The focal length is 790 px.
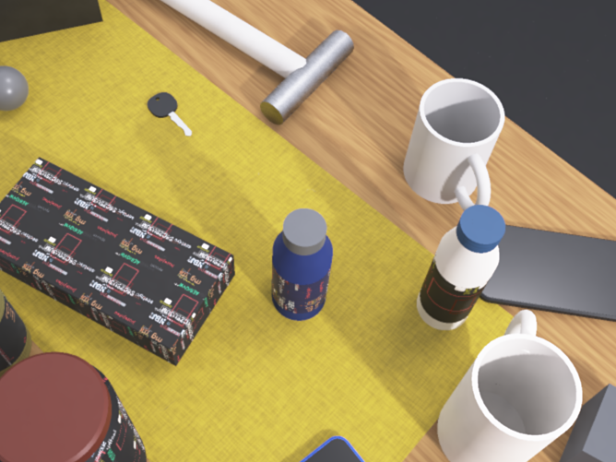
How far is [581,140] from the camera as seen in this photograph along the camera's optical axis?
1.59 m

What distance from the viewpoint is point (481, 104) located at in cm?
65.1

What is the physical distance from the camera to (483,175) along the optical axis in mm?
611

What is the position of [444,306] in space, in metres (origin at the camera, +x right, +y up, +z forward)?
(0.102, -0.056, 0.591)

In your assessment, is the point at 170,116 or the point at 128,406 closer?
the point at 128,406

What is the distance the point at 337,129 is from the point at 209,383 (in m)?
0.26

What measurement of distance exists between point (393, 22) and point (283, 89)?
109.0 cm

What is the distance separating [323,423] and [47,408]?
0.730 ft

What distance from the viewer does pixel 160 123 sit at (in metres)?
0.71

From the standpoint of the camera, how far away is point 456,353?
61.9cm

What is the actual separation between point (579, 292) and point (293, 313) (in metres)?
0.23

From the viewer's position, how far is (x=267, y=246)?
65.6 centimetres

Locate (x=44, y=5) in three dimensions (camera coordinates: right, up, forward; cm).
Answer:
(-24.6, 21.0, 72.7)

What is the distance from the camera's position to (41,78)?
730 millimetres

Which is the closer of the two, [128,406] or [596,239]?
[128,406]

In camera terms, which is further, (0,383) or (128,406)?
(128,406)

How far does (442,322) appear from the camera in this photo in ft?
2.02

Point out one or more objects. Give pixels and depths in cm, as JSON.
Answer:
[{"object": "key", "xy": [166, 109], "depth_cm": 71.6}, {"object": "jar", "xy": [63, 429], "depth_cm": 42.9}, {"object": "hammer", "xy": [235, 32], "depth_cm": 73.8}, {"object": "bottle", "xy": [301, 266], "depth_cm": 54.9}]
